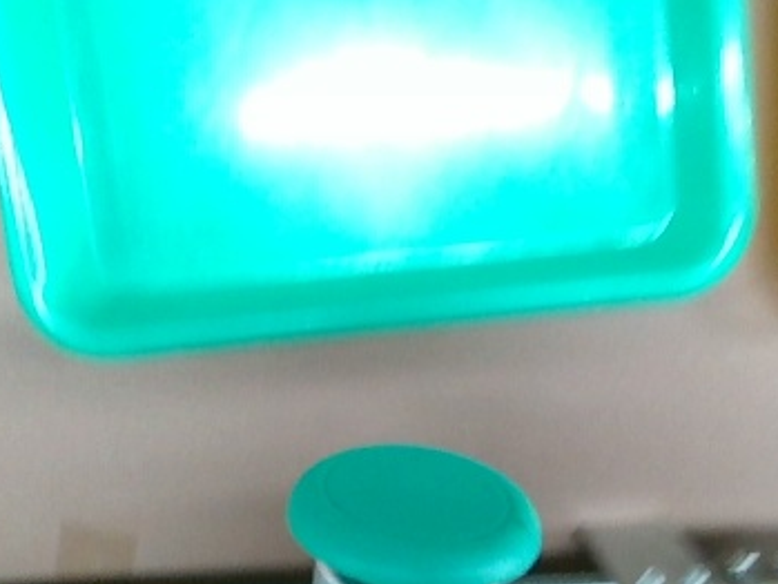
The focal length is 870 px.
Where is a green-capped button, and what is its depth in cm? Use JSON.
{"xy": [406, 520], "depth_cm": 13.2}
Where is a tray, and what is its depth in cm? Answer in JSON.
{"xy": [357, 74], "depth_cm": 30.5}
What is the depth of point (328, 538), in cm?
12.6
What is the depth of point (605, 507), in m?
0.334
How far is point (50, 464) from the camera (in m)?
0.325
